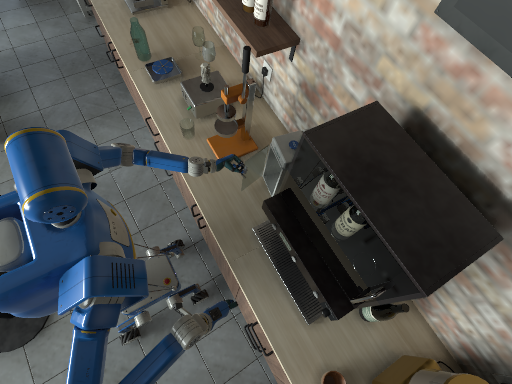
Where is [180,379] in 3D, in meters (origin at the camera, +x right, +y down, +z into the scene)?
(-0.483, 1.200, 1.825)

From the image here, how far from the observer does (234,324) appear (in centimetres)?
199.5

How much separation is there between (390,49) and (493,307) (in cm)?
89.5

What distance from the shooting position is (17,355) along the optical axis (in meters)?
1.795

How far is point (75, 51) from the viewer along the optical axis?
2.961 m

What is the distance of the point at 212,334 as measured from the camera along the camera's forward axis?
1.954 metres

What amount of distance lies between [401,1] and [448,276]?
0.728 m

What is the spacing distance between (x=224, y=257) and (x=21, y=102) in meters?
2.591

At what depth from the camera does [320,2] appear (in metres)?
1.038

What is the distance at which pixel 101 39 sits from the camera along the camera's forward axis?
10.082 feet

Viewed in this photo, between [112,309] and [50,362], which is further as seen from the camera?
[50,362]

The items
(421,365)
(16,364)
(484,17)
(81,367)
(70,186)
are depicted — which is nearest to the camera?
(70,186)

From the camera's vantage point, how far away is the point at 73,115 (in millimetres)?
2615

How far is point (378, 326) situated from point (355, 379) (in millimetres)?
233

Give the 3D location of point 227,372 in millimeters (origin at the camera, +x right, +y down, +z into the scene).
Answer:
(-187, 1181, 1867)

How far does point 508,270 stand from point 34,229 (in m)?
1.337

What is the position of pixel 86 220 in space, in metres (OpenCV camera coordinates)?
(-0.465, 0.078, 0.783)

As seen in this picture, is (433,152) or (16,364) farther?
(16,364)

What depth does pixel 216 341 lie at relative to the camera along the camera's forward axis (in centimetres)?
193.8

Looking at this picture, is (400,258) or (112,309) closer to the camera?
(400,258)

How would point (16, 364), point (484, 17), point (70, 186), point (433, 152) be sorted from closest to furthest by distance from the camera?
point (70, 186), point (484, 17), point (433, 152), point (16, 364)

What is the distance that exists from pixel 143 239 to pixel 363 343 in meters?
1.669

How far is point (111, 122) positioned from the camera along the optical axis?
2623 millimetres
